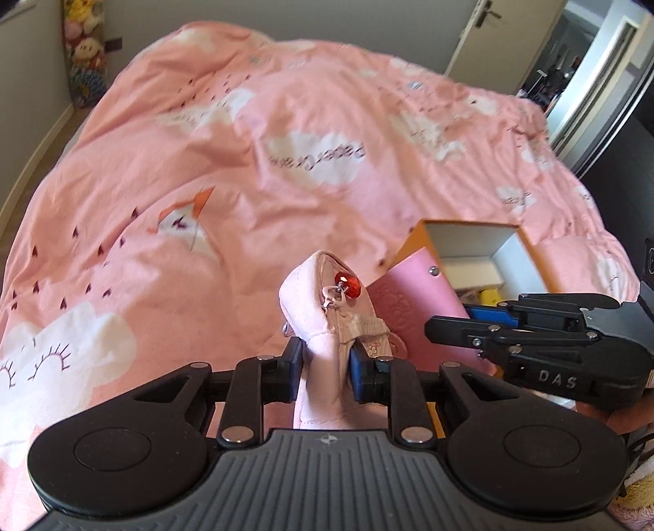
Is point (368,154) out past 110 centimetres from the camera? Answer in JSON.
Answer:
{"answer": false}
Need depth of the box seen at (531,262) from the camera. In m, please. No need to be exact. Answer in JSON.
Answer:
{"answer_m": 0.42}
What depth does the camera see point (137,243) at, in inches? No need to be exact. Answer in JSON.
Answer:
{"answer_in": 12}
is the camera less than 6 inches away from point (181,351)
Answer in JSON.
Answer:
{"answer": false}
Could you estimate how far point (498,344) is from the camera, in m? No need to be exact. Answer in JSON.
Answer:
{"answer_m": 0.15}
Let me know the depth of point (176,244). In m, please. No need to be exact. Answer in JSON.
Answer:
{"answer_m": 0.32}
